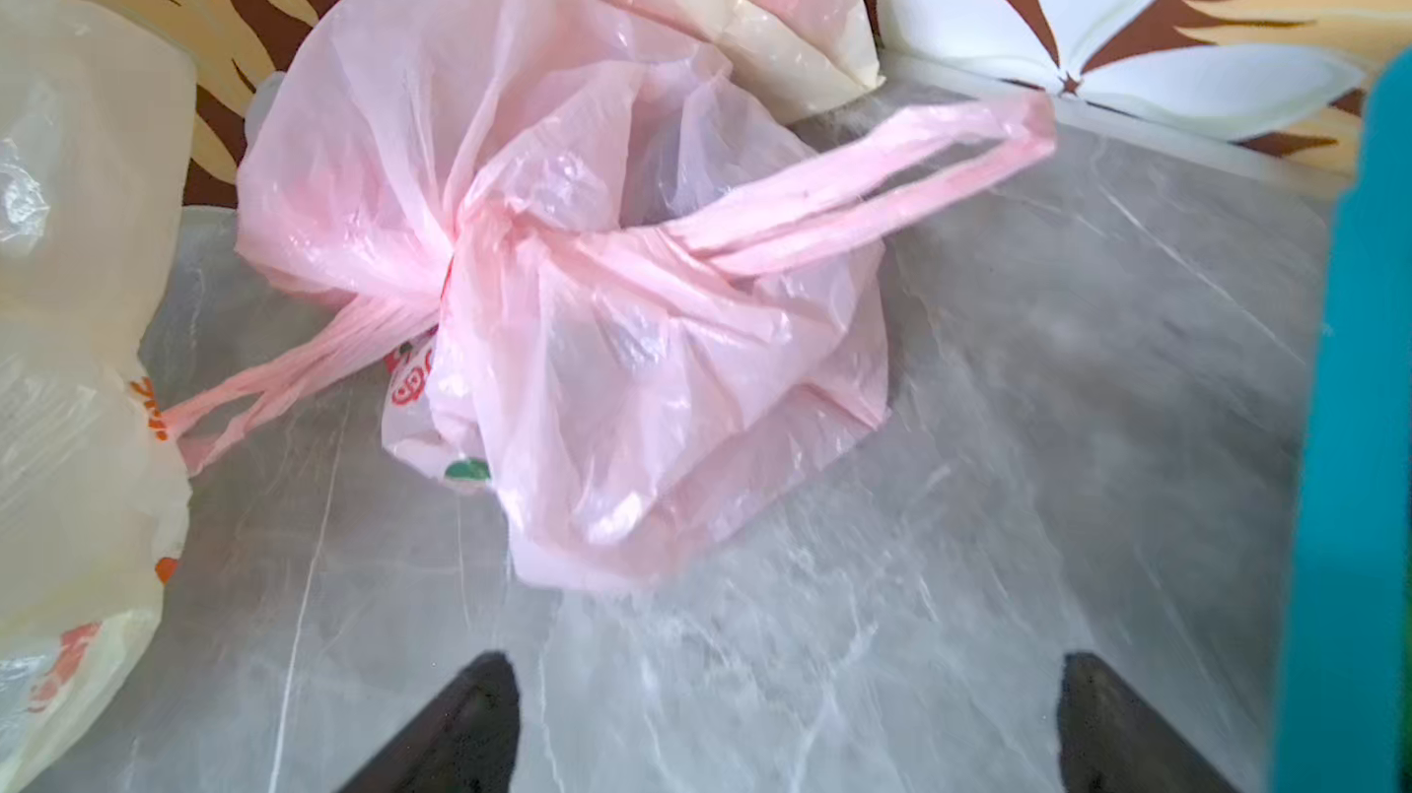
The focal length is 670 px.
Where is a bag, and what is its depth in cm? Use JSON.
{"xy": [519, 171], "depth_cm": 21.7}
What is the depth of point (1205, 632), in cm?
20.9
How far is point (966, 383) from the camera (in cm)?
26.7
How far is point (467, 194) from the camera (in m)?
0.215
